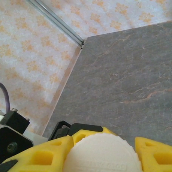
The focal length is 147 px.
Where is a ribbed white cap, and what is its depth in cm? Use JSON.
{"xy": [103, 159], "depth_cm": 7.4}
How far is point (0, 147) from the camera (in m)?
0.11
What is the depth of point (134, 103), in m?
0.45
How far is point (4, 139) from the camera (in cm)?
11.4
